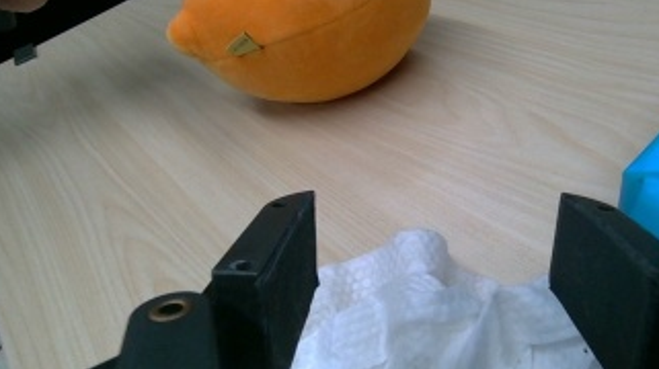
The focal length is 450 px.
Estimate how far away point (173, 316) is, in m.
0.064
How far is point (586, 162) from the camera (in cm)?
20.1
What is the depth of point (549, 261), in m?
0.172
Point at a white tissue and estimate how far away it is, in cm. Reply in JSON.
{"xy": [442, 353], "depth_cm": 12.3}
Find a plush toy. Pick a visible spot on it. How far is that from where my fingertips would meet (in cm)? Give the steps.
Where the fingertips would meet: pixel (426, 216), depth ≈ 11.2 cm
Plush toy: pixel (300, 21), depth ≈ 21.8 cm
Ahead = object depth - fingertip depth = 21.8 - 11.2 = 10.6 cm
Right of the fingertips ≈ -5.3 cm
Down from the fingertips ≈ -9.0 cm
Straight-line distance = √(ahead² + right² + down²) = √(10.6² + (-5.3)² + (-9.0)²) = 14.9 cm
